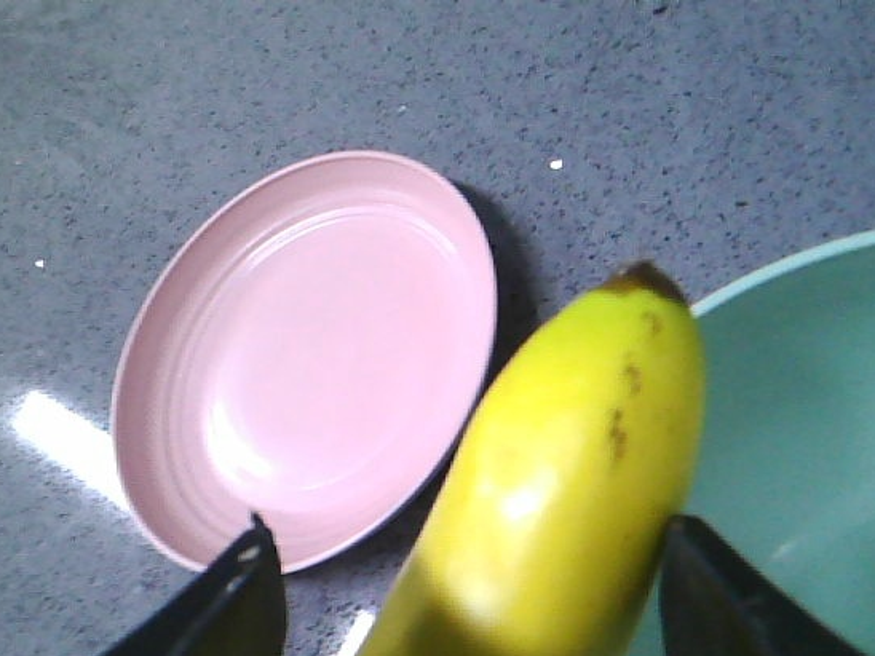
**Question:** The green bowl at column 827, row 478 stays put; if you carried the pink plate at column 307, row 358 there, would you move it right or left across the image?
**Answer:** right

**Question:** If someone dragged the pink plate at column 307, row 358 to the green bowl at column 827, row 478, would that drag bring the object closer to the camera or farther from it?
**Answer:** closer

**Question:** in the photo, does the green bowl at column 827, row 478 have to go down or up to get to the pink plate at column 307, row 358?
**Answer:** up

